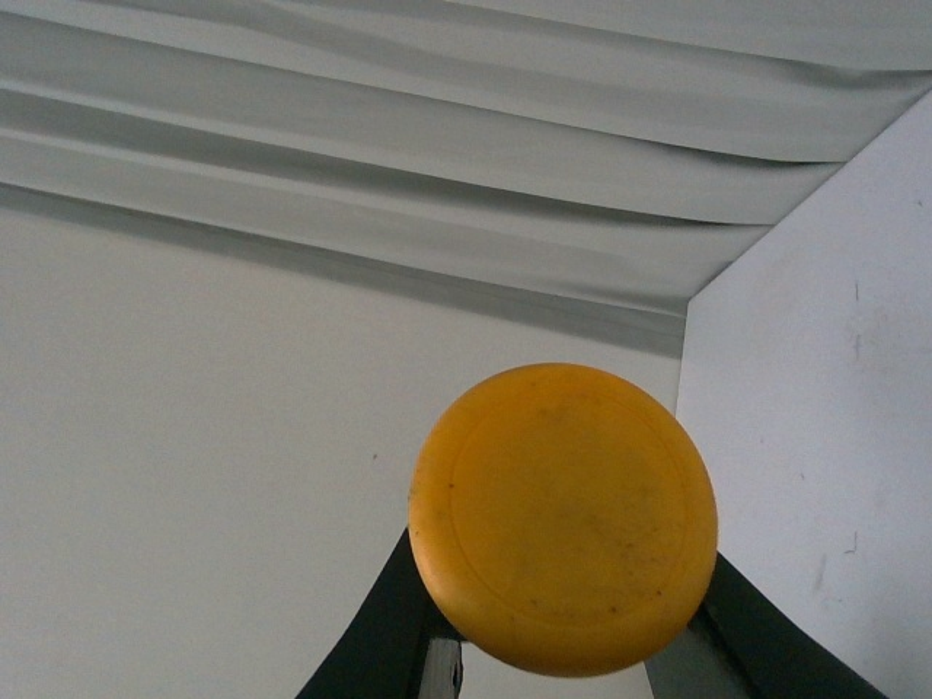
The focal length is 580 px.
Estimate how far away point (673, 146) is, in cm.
52.1
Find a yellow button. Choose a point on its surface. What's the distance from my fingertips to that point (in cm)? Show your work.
Where the fingertips would meet: at (512, 486), depth ≈ 10.0 cm
Yellow button: at (564, 523), depth ≈ 6.5 cm
Forward = object depth - fingertip depth = 6.5 - 10.0 = -3.5 cm
Right of the fingertips ≈ 0.3 cm
Down from the fingertips ≈ -0.4 cm
Total distance = sqrt(forward^2 + right^2 + down^2) = sqrt((-3.5)^2 + 0.3^2 + (-0.4)^2) = 3.5 cm
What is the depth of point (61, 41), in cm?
49.1
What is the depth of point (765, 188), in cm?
57.0
